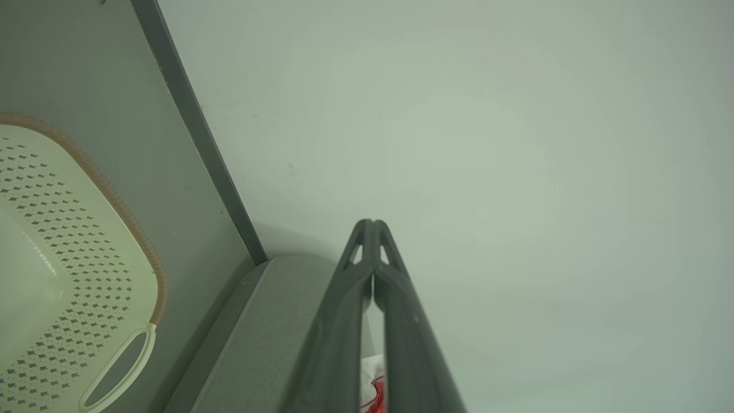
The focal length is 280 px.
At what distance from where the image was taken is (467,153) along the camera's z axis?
58.0 centimetres

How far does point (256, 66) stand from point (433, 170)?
0.407 metres

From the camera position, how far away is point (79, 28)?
414 millimetres

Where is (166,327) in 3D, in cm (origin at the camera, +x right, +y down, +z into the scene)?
(-41.1, 22.0, 55.7)

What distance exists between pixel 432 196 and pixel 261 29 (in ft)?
1.545

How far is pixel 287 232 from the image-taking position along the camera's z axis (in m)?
0.743

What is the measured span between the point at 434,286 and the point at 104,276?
70.1 centimetres

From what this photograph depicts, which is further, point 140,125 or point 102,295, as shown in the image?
point 140,125

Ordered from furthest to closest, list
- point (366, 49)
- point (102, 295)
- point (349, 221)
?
point (349, 221)
point (366, 49)
point (102, 295)

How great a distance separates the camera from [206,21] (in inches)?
18.92

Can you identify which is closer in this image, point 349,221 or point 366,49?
point 366,49

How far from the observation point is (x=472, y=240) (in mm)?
683

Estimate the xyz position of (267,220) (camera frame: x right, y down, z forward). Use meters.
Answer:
(-0.260, 0.001, 0.727)

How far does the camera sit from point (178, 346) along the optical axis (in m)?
0.591

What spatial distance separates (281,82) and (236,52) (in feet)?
0.306

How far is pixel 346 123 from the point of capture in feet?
1.863

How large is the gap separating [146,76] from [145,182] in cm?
21.4

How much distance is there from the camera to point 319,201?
2.230 ft

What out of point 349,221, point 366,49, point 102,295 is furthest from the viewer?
point 349,221

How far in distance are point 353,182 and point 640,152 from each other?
1.872 ft

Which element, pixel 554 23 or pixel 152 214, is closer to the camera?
pixel 554 23

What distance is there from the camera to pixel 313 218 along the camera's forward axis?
0.710m

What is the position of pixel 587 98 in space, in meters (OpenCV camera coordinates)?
(0.394, -0.218, 0.485)
